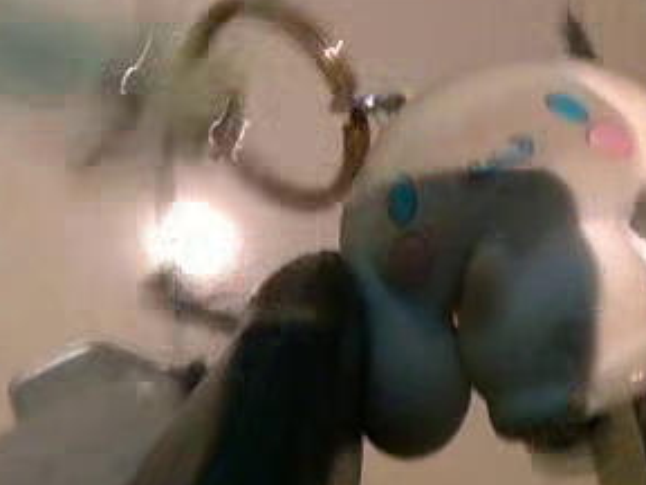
[request] From the camera, how far is the surface at (517, 362) in mm?
[reply] The camera is 81 millimeters from the surface at (517, 362).
[request] Guess how far the surface at (422, 147) is from the lens. [mm]
[reply] Estimated at 92 millimeters.
[request] the depth at the surface at (443, 349) in mm?
[reply] Maybe 88 millimeters.
[request] Let me know whether the surface at (525, 421) is farther from the camera than 200 millimeters. Reply YES or NO.
[reply] NO
[request] Depth reading at the surface at (413, 441) in mm?
[reply] The depth is 91 millimeters.
[request] If I drew a straight line from the surface at (413, 441) to the surface at (364, 230), how long would it be in mm?
[reply] That's roughly 22 millimeters.
[request] Is the surface at (364, 230) less than 50 millimeters away from where the picture was taken? Reply YES or NO.
[reply] NO
[request] Please estimate how far the surface at (443, 349) lies from the surface at (517, 362). [mm]
[reply] Looks like 9 millimeters.
